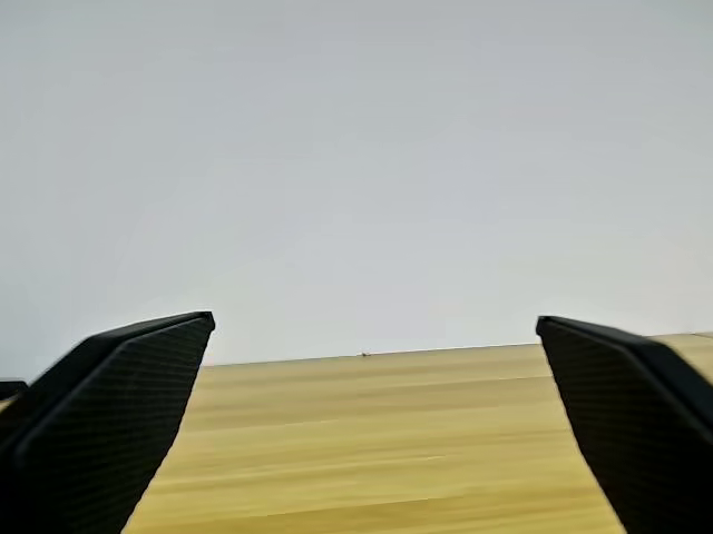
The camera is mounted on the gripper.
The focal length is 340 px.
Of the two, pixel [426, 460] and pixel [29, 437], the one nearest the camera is pixel [29, 437].
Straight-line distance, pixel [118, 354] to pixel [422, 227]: 788 millimeters.
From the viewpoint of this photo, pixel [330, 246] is 804 millimeters away.
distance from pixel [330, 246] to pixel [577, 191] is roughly 608 millimeters
